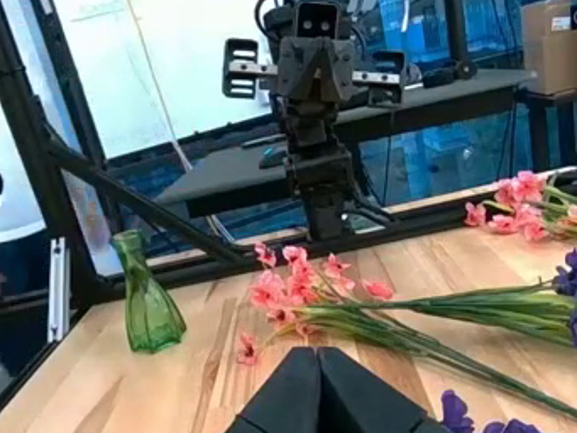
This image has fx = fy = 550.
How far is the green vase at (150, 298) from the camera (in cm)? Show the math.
Real size ≈ 13.0 cm
Opposite edges: (140, 233), (159, 348)
Size in the image = sqrt((159 - 140)^2 + (348 - 233)^2) = 117 px
Distance from the camera = focal length * real size / size in the image = 550 * 13.0 / 117 = 61.1 cm
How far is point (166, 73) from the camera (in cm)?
304.0
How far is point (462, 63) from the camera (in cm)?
118.1
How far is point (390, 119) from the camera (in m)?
1.05
